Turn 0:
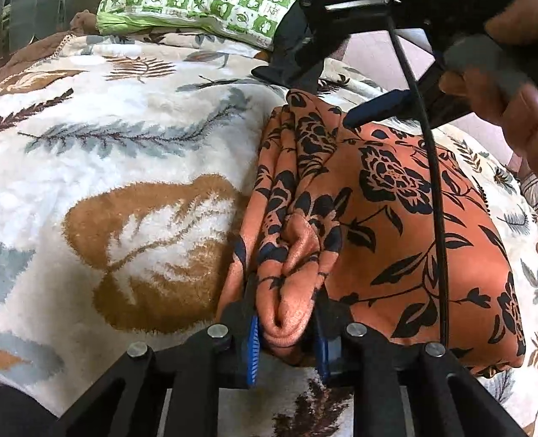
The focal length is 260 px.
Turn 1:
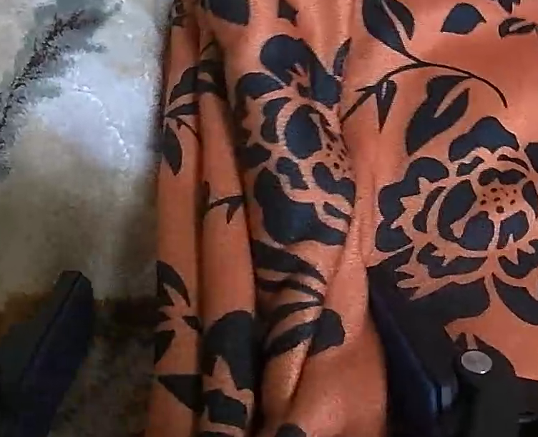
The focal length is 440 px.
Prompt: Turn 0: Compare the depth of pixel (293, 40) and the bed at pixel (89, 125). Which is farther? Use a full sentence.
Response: Of pixel (293, 40) and the bed at pixel (89, 125), the one sitting further away is pixel (293, 40).

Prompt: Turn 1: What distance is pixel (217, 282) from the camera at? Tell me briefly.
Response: From the lens, pixel (217, 282) is about 4 inches away.

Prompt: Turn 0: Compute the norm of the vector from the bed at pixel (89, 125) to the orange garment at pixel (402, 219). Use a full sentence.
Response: Going straight from the bed at pixel (89, 125) to the orange garment at pixel (402, 219) covers 11 inches.

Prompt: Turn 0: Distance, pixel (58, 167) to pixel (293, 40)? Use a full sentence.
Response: The segment joining pixel (58, 167) and pixel (293, 40) has a length of 18 inches.

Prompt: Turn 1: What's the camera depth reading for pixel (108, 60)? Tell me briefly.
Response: The z-distance from the camera to pixel (108, 60) is 5 inches.

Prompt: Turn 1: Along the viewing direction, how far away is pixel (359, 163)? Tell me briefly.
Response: In camera coordinates, pixel (359, 163) has a depth of 4 inches.

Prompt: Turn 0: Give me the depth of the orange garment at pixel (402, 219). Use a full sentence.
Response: Along the camera's viewing axis, the orange garment at pixel (402, 219) is 6 inches out.

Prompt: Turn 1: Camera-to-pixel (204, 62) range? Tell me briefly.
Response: The distance between the lens and pixel (204, 62) is 5 inches.

